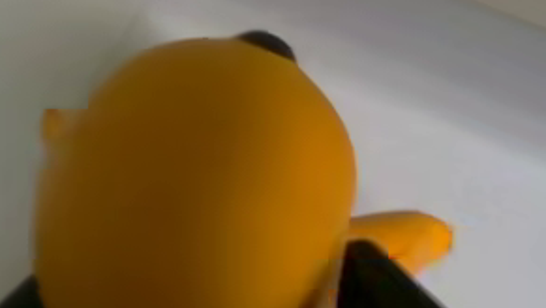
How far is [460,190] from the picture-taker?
0.214m

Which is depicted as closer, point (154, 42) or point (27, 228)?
point (27, 228)

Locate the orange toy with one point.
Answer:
[199,200]

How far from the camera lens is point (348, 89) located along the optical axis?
0.224 meters

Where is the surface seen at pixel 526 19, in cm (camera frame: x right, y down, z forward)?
(9.9, -5.4, 24.9)

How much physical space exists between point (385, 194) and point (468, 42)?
7.5cm

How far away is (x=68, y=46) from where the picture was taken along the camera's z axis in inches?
8.43

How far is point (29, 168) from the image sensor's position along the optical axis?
19.3 cm

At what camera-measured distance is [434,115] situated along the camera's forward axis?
0.225m

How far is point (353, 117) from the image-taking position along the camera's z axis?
220 mm

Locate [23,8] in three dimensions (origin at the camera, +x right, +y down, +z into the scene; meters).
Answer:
(-0.095, -0.055, 0.218)

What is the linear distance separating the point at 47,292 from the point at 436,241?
0.145m

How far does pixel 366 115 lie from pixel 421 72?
30 mm

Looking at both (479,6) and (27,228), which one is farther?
(479,6)

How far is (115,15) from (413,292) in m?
0.171

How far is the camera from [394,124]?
22.1 centimetres

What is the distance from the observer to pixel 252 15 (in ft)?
0.761

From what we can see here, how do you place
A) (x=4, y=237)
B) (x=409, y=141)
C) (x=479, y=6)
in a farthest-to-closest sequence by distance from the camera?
(x=479, y=6) → (x=409, y=141) → (x=4, y=237)
